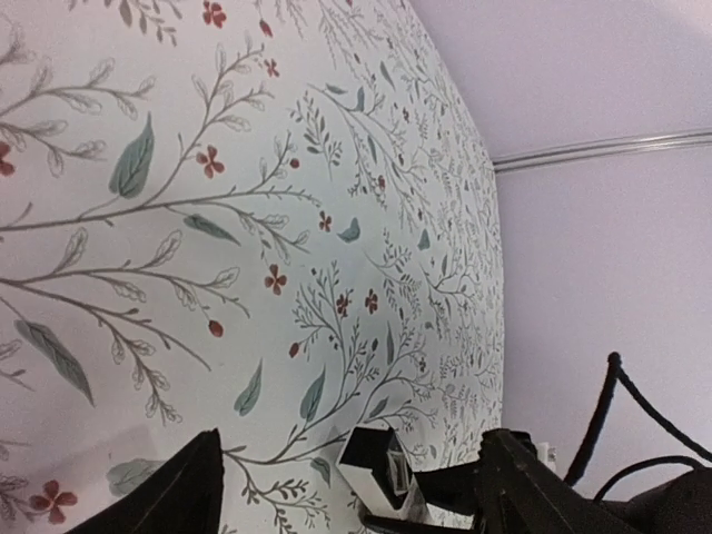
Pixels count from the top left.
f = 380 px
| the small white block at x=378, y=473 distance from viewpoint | 16.9cm |
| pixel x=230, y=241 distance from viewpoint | 15.5cm |
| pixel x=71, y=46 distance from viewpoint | 9.2cm |
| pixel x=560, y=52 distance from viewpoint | 50.0cm |
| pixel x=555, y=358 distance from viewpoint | 68.2cm |
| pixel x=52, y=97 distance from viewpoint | 8.9cm |
